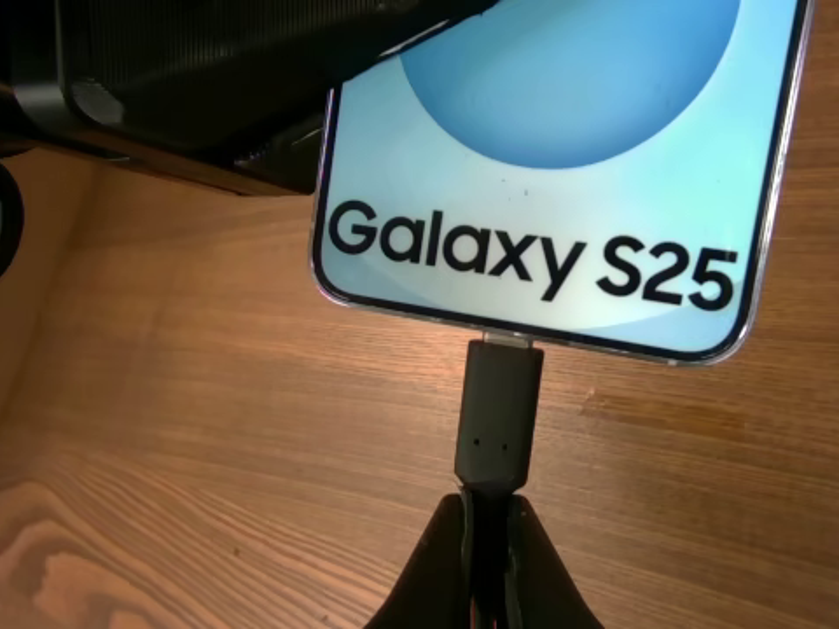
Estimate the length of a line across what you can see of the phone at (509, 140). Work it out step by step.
True size ≈ 7.1 cm
Opposite edges: (330, 108), (779, 188)
Size in the image = √((779 − 330)² + (188 − 108)²) = 456 px
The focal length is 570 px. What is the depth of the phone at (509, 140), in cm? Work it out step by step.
Distance from the camera = focal length × true size / size in the image = 570 × 7.1 / 456 = 8.9 cm
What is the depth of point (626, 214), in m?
0.084
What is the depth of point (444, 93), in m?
0.091
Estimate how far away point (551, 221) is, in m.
0.087
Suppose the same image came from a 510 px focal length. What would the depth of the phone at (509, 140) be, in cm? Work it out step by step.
Distance from the camera = focal length × true size / size in the image = 510 × 7.1 / 456 = 7.9 cm
